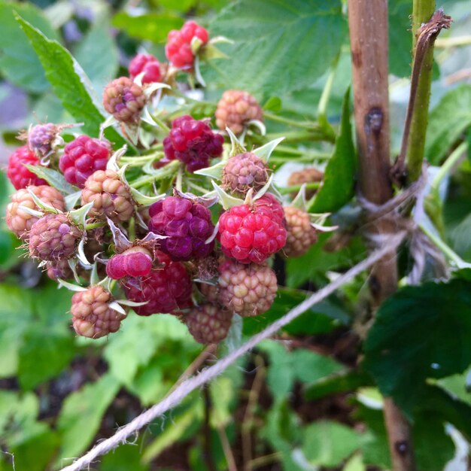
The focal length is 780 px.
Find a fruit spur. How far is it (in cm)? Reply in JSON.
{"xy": [159, 202], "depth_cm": 21.2}
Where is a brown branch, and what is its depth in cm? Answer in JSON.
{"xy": [417, 70], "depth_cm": 21.8}
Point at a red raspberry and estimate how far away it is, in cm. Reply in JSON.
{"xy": [161, 288], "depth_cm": 21.2}
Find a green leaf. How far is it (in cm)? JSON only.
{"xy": [68, 83], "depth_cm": 25.3}
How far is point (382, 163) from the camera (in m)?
0.261
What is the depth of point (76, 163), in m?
0.218
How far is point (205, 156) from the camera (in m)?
0.225
